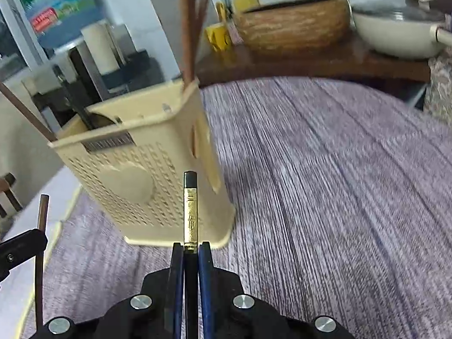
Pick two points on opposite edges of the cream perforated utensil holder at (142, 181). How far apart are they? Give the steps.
Actual size ≈ 16.7 cm
Opposite edges: (119, 97), (163, 245)
Size in pixels = sqrt((163 - 119)^2 + (245 - 97)^2) = 154 px
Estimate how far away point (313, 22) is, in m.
0.535
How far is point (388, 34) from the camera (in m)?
0.409
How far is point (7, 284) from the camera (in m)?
0.326
